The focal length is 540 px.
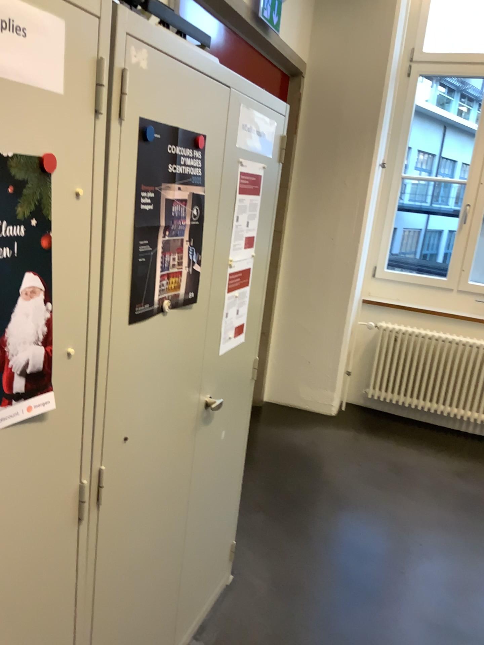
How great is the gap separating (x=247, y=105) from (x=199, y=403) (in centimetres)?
88

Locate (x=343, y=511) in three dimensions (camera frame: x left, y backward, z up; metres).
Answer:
(-0.54, -2.83, -1.04)

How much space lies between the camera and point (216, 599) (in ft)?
7.00

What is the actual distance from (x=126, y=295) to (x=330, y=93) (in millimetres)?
3033

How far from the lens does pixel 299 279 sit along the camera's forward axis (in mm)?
3975

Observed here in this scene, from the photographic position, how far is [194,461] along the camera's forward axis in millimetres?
1721

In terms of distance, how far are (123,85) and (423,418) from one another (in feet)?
12.0

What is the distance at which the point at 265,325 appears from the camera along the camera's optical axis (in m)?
3.98

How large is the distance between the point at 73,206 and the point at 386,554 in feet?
7.51

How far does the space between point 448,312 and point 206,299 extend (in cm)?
297

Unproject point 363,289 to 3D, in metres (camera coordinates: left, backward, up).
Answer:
(-0.95, -4.16, 0.20)

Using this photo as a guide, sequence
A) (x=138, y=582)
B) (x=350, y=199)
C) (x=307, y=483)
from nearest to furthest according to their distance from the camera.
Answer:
(x=138, y=582) → (x=307, y=483) → (x=350, y=199)

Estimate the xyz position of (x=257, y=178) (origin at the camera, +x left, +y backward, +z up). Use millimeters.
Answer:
(-51, -1690, 431)

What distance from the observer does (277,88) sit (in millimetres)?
3373

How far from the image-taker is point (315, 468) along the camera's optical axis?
3250 millimetres

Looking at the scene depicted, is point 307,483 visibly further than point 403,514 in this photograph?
Yes

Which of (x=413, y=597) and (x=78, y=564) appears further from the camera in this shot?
(x=413, y=597)

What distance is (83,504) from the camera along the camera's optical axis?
1120 mm

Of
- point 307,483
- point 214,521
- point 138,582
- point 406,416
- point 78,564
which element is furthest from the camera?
point 406,416

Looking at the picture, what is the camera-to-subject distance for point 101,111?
0.92 metres

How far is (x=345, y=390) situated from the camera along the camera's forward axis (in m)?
4.31

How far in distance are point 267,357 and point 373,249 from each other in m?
1.16
